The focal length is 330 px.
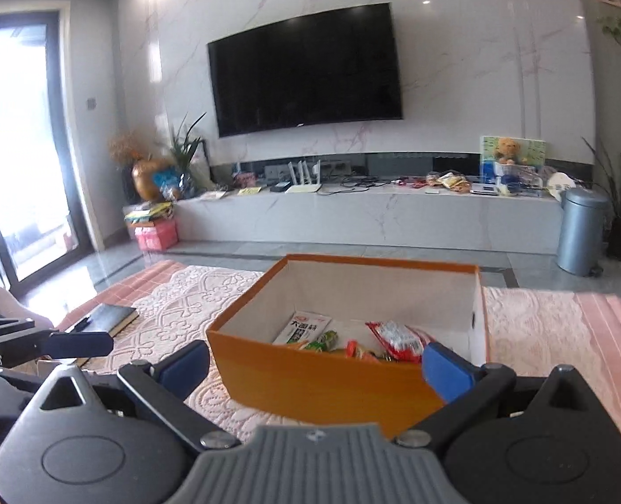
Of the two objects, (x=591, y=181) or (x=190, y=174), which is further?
(x=190, y=174)

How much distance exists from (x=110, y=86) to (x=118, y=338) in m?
2.820

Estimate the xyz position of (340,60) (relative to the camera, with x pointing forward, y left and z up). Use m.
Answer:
(1.624, -0.162, 1.066)

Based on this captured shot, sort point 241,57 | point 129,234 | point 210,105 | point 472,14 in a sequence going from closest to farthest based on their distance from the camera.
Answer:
point 472,14 < point 241,57 < point 210,105 < point 129,234

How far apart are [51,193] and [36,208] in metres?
0.185

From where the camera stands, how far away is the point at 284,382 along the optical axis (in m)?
0.325

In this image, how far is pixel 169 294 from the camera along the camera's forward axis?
693 mm

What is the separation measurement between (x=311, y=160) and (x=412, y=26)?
3.431 ft

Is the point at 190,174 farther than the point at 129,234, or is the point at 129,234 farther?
the point at 129,234

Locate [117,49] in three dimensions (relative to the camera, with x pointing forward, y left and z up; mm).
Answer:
(2200, 1731, 1835)

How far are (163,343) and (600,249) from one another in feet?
5.925

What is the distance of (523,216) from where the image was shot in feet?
4.753

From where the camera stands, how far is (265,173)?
2.197 meters

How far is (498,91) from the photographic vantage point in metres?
1.457

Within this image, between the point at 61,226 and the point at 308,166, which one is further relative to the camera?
the point at 61,226

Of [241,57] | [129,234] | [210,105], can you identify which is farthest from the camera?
[129,234]

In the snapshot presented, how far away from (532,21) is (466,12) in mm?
391

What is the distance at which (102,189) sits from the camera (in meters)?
2.450

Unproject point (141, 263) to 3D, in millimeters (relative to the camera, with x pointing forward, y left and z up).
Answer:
(2103, 1177, -73)

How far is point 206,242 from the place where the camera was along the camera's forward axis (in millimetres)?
2238

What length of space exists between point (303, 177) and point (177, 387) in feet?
6.593

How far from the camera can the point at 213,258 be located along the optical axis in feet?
6.533

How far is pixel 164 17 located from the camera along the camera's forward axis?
76.26 inches
